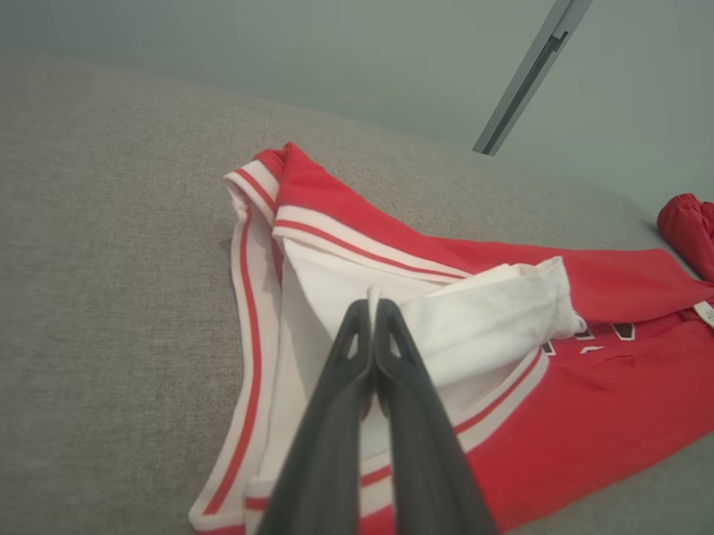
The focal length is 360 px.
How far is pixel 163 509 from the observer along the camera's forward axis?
0.12m

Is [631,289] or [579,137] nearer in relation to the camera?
[631,289]

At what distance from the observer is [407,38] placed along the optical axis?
0.60 m

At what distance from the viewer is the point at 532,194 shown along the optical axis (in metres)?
0.39

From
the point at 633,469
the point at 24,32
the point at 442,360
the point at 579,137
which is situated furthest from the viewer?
the point at 579,137

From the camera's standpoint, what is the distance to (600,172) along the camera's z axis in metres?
0.88

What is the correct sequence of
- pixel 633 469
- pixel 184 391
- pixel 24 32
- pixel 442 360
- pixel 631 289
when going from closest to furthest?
1. pixel 442 360
2. pixel 184 391
3. pixel 633 469
4. pixel 631 289
5. pixel 24 32

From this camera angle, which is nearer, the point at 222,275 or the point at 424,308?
the point at 424,308

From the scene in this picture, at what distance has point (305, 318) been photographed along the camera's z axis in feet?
0.50

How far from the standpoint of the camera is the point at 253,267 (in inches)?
7.41

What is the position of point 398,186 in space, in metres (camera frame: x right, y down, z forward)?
(0.034, -0.066, 0.300)

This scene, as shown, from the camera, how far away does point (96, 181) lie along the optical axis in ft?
0.68

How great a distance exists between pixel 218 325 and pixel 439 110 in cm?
66.4

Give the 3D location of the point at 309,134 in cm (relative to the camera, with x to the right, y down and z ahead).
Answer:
(-4.1, -11.6, 32.5)

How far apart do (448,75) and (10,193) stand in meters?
0.66

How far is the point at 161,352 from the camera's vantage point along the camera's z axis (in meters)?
0.15

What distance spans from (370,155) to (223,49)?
1.295 ft

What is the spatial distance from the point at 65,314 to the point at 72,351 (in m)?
0.02

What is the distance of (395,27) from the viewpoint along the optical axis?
58.8cm

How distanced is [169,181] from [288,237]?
105 mm

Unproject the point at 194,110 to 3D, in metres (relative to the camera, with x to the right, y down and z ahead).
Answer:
(-0.126, -0.122, 0.294)

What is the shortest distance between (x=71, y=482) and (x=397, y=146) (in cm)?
34.0

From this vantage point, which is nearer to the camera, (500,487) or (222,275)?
(500,487)
